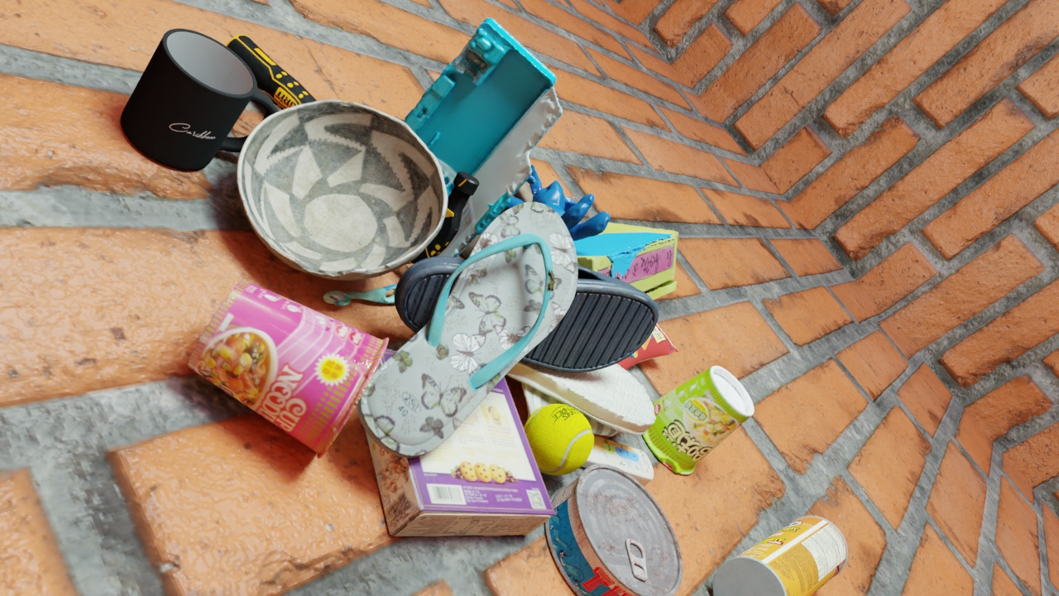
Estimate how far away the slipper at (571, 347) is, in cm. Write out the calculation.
Opposite edges: (395, 307), (654, 327)
Real size parallel to the image plane: about 24.8 cm
Size in the image = sqrt((654 - 395)^2 + (327 - 307)^2) = 260 px
Focal length: about 760 px
Depth = focal length * real size / size in the image = 760 * 24.8 / 260 = 72.5 cm
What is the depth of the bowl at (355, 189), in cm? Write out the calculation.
Opposite edges: (238, 189), (447, 191)
Real size parallel to the image plane: about 18.8 cm
Size in the image = sqrt((447 - 238)^2 + (191 - 189)^2) = 209 px
Depth = focal length * real size / size in the image = 760 * 18.8 / 209 = 68.4 cm
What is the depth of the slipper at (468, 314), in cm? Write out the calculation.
Opposite edges: (562, 219), (380, 444)
Real size parallel to the image plane: about 22.9 cm
Size in the image = sqrt((562 - 380)^2 + (444 - 219)^2) = 289 px
Depth = focal length * real size / size in the image = 760 * 22.9 / 289 = 60.2 cm
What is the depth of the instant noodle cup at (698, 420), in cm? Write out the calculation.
Opposite edges: (653, 454), (735, 376)
Real size parallel to the image plane: about 13.3 cm
Size in the image = sqrt((735 - 653)^2 + (454 - 376)^2) = 113 px
Depth = focal length * real size / size in the image = 760 * 13.3 / 113 = 89.5 cm
